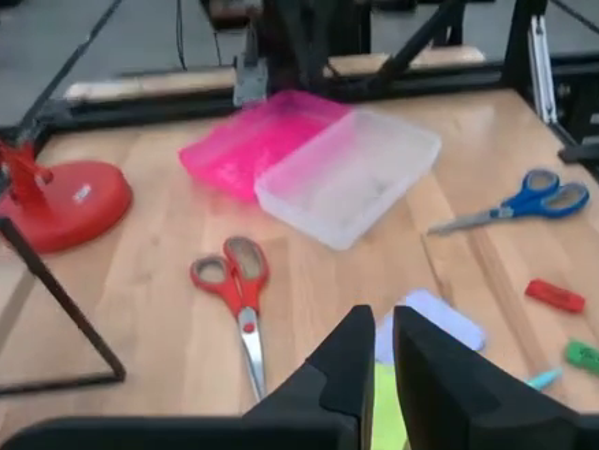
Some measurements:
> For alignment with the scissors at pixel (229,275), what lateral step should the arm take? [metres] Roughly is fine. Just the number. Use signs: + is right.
-0.13
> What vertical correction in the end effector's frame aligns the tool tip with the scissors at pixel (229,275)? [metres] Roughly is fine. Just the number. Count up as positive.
-0.12
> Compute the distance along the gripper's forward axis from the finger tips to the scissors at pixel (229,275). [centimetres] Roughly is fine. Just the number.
31
